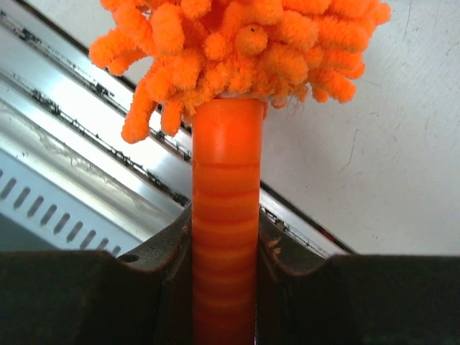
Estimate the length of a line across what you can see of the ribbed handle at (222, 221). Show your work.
Actual span ≈ 2.3 cm
Edges: (192, 221), (257, 222)
Span in pixels = √((257 − 192)² + (222 − 221)²) = 65 px
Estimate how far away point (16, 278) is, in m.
0.034
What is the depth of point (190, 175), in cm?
21.8
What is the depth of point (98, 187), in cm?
21.0
